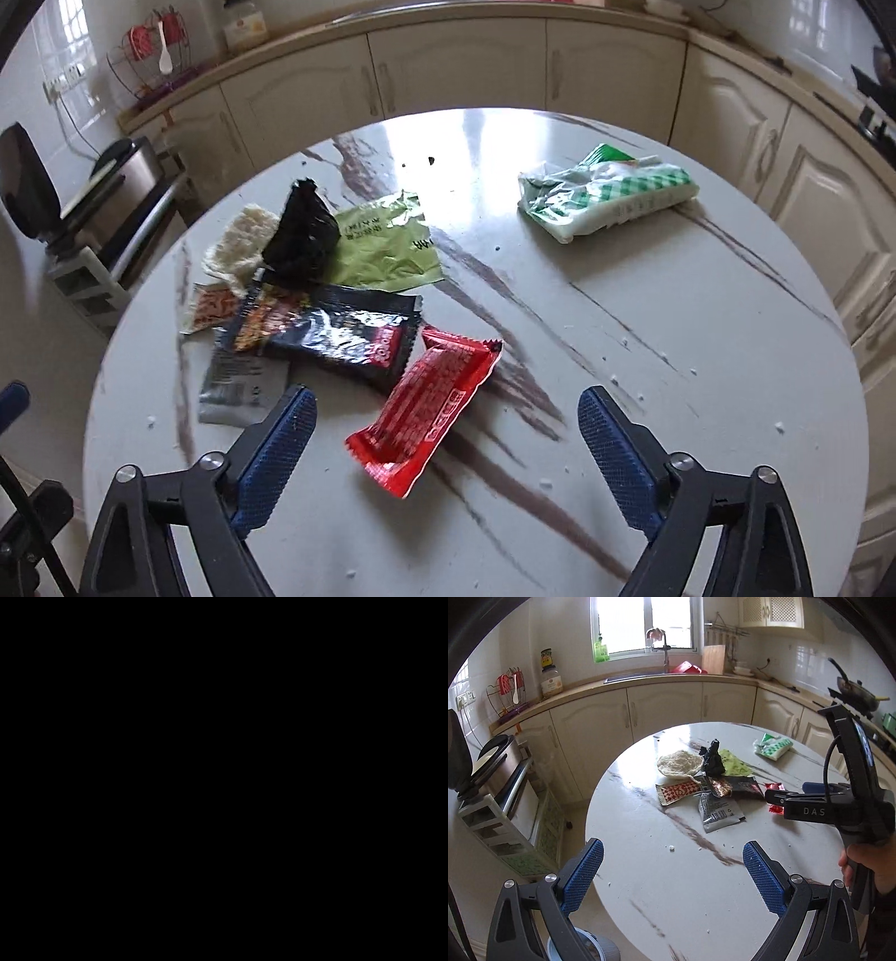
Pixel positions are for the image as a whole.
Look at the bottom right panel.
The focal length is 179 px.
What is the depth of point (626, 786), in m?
0.269
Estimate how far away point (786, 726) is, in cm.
81.9
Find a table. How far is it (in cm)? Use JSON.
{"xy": [644, 891], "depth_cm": 15.5}
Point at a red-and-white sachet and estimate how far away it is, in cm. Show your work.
Pixel: (679, 793)
Edge pixels: (658, 796), (702, 790)
Size in the image = √((702 − 658)² + (796 − 790)²) = 44 px
Real size ≈ 6.4 cm
Depth = focal length × real size ÷ size in the image = 179 × 6.4 ÷ 44 = 26.0 cm
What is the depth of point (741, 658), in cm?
119.1
